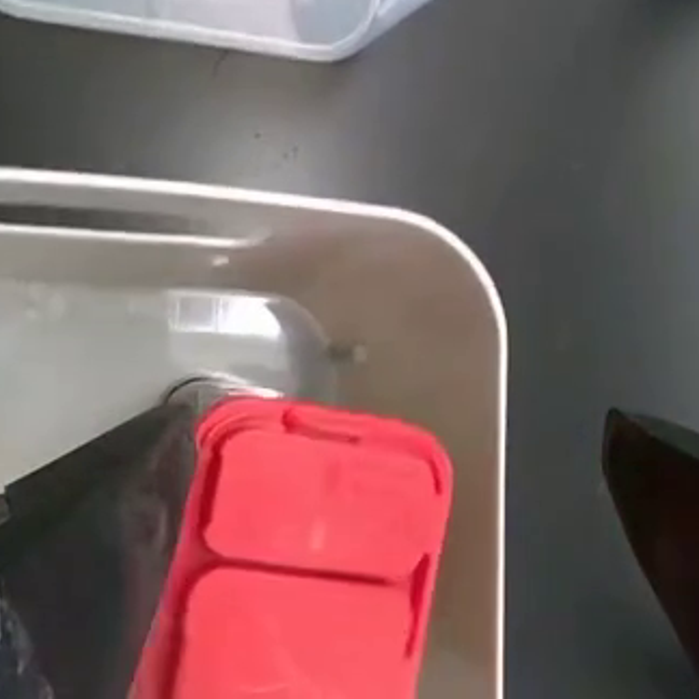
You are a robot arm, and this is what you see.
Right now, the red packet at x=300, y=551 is 2.9 cm from the gripper tips.
